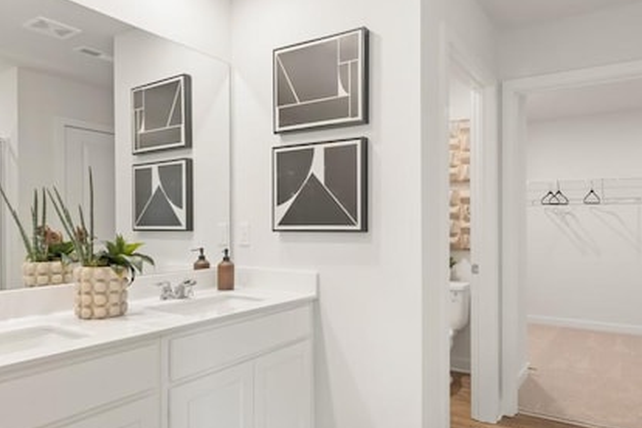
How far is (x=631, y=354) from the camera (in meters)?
3.90

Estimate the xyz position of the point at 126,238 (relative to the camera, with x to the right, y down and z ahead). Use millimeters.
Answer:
(-856, 110, 2153)

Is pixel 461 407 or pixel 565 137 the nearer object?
pixel 461 407

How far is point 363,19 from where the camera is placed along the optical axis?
6.69 feet

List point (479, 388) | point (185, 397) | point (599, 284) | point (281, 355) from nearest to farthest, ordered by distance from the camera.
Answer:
point (185, 397)
point (281, 355)
point (479, 388)
point (599, 284)

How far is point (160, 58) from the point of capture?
7.38 feet

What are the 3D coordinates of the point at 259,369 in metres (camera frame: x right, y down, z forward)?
(-0.24, 0.64, 1.88)

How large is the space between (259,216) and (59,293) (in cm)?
91

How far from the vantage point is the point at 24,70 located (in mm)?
1858

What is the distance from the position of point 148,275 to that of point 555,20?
8.94 feet

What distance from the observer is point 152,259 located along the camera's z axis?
220 centimetres

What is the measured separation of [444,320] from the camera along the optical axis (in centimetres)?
206

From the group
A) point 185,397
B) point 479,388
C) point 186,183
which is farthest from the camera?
point 479,388

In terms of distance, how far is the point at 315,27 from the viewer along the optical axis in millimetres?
2200

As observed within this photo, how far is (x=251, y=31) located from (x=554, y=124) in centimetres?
419

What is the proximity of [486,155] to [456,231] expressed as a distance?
104 cm

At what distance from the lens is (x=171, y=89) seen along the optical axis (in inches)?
90.4

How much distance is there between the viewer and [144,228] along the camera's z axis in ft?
7.30

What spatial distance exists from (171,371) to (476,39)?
2257mm

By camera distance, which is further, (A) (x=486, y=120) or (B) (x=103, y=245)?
(A) (x=486, y=120)

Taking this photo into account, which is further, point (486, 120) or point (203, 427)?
point (486, 120)

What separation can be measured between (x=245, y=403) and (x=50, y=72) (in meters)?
1.52

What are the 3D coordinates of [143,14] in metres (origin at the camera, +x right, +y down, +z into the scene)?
(-0.77, -0.88, 2.15)
